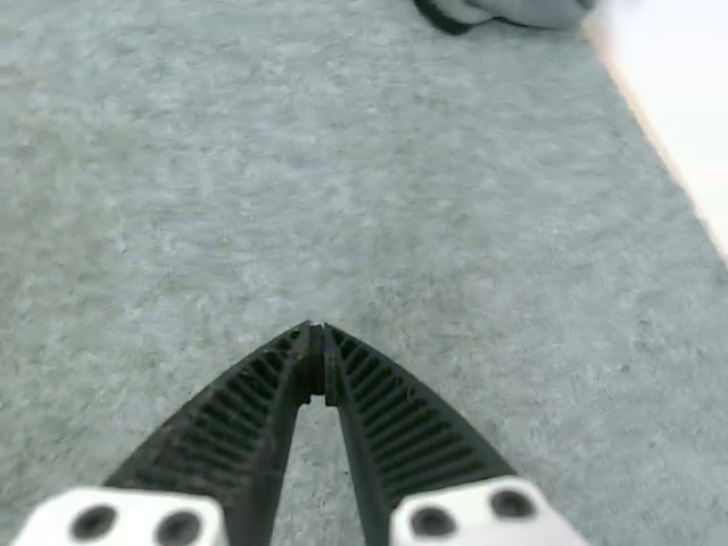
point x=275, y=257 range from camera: 0.227 m
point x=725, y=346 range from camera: 0.254 m
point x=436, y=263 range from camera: 0.241 m
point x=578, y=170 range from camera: 0.271 m
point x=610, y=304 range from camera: 0.250 m
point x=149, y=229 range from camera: 0.221 m
